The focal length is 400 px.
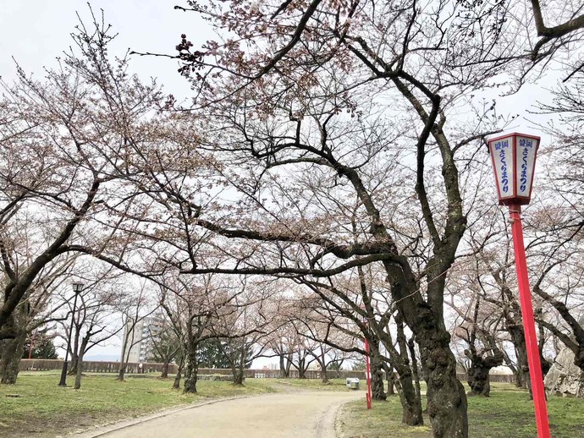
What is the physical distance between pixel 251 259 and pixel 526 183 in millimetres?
4993

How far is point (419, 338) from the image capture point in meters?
5.94

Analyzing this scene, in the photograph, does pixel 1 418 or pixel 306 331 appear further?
pixel 306 331

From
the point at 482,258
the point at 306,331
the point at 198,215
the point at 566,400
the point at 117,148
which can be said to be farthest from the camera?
the point at 306,331

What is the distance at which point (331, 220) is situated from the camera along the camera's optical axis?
696 centimetres

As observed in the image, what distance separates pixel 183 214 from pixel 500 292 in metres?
12.6

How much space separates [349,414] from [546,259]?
25.4 feet

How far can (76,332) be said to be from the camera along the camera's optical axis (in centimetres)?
2005

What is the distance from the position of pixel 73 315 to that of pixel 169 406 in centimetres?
674

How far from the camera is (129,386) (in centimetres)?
1998

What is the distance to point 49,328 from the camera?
27.2 m

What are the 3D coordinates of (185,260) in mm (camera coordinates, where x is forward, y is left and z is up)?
(5488, 1474, -581)

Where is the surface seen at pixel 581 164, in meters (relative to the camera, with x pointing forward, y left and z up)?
(6.64, -4.85, 0.92)

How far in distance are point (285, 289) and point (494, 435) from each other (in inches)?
425

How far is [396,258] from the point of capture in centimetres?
608

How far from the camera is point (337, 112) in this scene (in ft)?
16.4

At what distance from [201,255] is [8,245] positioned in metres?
6.12

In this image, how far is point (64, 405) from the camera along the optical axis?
11.2 metres

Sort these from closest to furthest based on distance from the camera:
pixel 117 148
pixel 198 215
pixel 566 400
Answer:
pixel 198 215 → pixel 117 148 → pixel 566 400

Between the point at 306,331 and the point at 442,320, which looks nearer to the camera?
the point at 442,320

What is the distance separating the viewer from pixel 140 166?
5.28 metres

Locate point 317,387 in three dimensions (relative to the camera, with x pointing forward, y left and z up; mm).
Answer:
(29406, -1919, -12552)

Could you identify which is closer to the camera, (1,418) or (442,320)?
(442,320)
